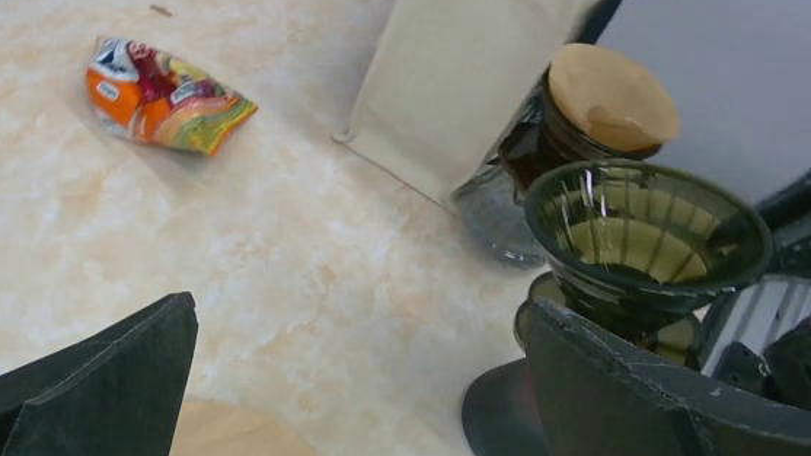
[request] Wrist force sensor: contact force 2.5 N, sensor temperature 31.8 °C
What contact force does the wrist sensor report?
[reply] The wrist sensor reports a contact force of 2.5 N.
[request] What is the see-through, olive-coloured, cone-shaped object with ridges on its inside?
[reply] It is a coffee dripper.
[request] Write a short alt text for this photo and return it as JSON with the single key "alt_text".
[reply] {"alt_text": "View from a robot gripper over a cream tabletop with a colourful packet on the left and coffee-making items on the right."}
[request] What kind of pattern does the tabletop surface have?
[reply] It has a mottled, marble-like pattern in cream and pale tan.
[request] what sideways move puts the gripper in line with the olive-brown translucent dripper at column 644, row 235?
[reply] right by 0.148 m
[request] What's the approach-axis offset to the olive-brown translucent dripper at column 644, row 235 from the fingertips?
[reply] 0.109 m
